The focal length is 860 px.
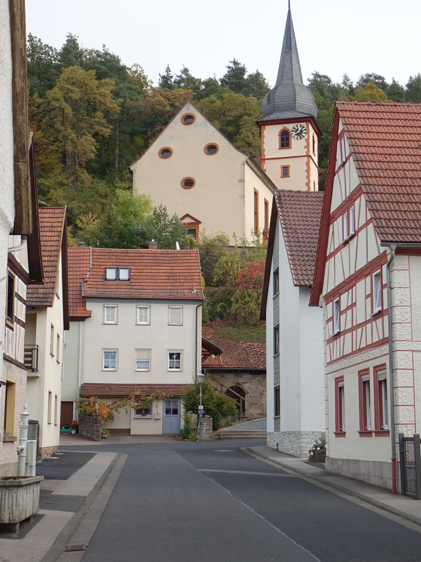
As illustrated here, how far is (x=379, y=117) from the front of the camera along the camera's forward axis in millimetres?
23192

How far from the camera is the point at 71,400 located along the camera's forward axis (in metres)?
47.4

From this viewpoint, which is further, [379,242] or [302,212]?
[302,212]

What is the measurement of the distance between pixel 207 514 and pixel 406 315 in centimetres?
698

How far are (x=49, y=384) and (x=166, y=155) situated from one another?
41.5 m

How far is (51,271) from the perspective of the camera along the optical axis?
2886 centimetres

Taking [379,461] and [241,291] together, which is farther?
[241,291]

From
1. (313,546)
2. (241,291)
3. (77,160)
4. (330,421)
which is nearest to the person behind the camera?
(313,546)

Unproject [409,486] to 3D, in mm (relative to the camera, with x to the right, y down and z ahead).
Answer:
(4141, 4267, 17925)

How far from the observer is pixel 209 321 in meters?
60.2

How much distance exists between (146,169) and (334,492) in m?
53.2

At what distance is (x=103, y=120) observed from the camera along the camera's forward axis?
7957 centimetres

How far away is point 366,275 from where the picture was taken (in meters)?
21.5

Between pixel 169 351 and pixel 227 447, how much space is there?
12.2m

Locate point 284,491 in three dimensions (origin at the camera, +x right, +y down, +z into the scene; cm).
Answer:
(162, 462, 1901)

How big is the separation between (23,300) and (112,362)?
2646 cm

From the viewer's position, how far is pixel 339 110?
23219mm

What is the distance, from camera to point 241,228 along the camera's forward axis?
68.0m

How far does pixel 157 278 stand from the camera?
50.7 meters

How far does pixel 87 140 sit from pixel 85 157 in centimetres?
152

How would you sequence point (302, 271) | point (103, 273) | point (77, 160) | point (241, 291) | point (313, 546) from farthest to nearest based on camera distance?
point (77, 160), point (241, 291), point (103, 273), point (302, 271), point (313, 546)

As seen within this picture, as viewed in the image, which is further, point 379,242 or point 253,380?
point 253,380

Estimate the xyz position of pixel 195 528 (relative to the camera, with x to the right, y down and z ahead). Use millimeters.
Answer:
(-222, 3731, 13074)
